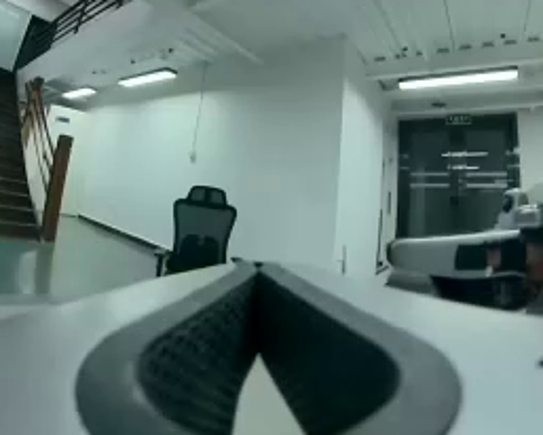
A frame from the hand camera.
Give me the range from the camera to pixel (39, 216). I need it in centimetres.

Depth: 373 centimetres.

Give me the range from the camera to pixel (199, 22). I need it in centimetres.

Estimated at 241 centimetres.

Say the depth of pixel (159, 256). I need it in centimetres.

About 228 centimetres from the camera.

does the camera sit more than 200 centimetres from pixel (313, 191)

Yes.

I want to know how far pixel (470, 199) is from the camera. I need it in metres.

4.61 metres or so.

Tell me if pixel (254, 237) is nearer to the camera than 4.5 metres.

Yes.

